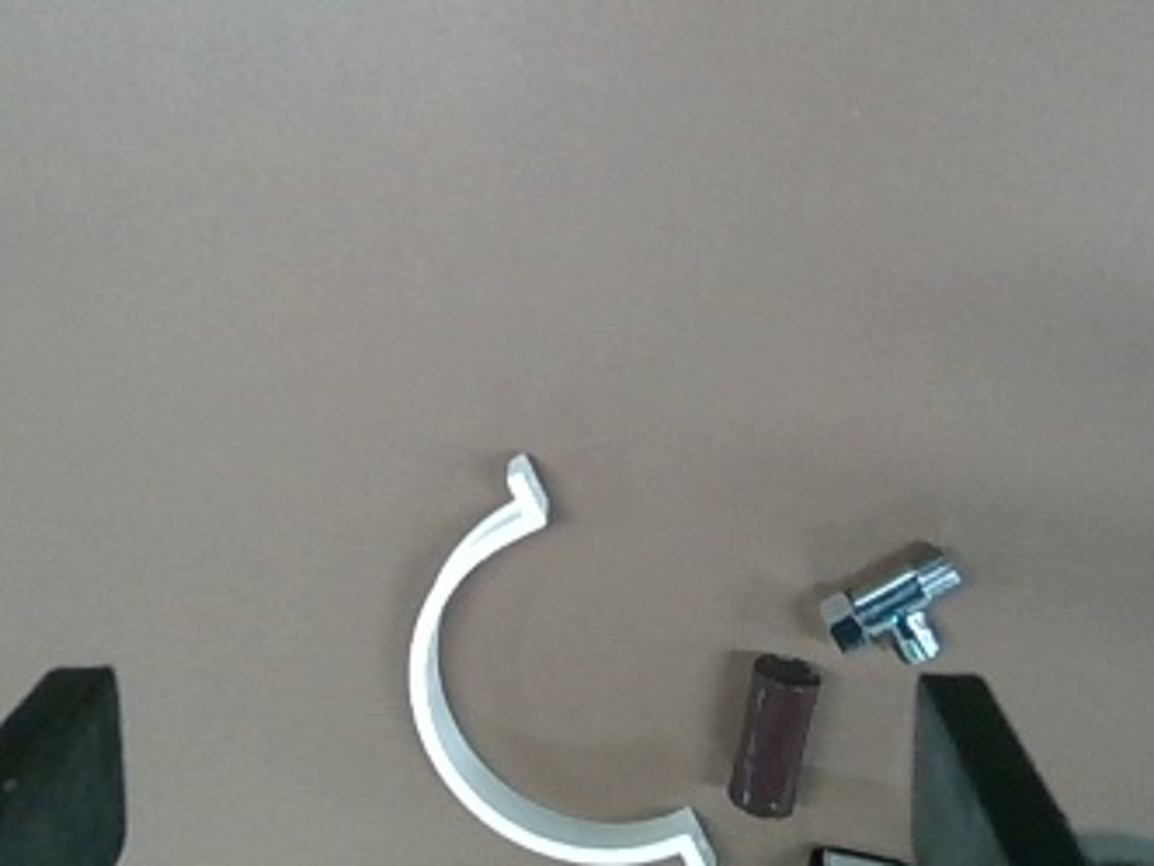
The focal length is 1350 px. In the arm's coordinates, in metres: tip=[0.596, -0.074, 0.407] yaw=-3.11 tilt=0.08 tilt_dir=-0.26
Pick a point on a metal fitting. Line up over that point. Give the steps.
Metal fitting: pixel (888, 610)
Spot straight below the gripper: (652, 323)
Error right in the image ≈ 0.096 m
Error up in the image ≈ -0.120 m
Image right, in the arm's axes = (cos(yaw), sin(yaw)) = (cos(-3.11), sin(-3.11)) = (-1.000, -0.032)
Image up, in the arm's axes = (-sin(yaw), cos(yaw)) = (0.032, -1.000)
Move = error right · image right + error up · image up = 0.096 · (-1.000, -0.032) + (-0.120) · (0.032, -1.000) = (-0.100, 0.117) m
Target = tip + move = (0.596, -0.074) + (-0.100, 0.117) = (0.496, 0.043) m
Distance to move = √((-0.100)² + 0.117²) = 0.154 m
Lined up before the move (within 0.02 m)? 0.154 ≥ 0.02, so no
